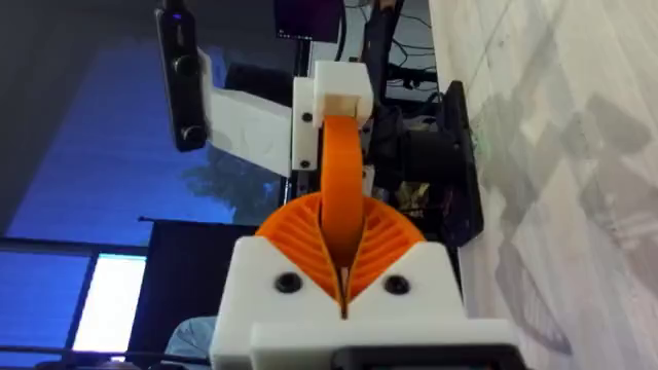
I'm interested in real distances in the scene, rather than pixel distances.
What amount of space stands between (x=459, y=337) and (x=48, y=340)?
8.989 feet

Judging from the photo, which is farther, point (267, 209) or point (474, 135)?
point (267, 209)

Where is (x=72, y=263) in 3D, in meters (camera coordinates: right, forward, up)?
(-1.564, 2.247, -0.504)

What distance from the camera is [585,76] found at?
0.260m

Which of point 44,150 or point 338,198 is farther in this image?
point 44,150

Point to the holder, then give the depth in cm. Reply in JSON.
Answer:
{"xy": [334, 91], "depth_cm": 21.4}

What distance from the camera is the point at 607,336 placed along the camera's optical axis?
0.725 ft

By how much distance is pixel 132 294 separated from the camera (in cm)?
224.6

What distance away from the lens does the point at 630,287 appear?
0.209m

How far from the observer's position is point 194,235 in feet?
6.125

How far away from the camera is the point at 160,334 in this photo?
1.648m

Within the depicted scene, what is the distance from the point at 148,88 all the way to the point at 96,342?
1.623 m

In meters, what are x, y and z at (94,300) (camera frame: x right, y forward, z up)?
(-1.410, 2.210, -0.714)

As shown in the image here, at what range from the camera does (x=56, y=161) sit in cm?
237.6

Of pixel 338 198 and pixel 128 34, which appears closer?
pixel 338 198

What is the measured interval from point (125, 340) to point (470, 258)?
2372mm

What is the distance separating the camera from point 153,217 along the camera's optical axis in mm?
2363

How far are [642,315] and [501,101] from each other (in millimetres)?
228
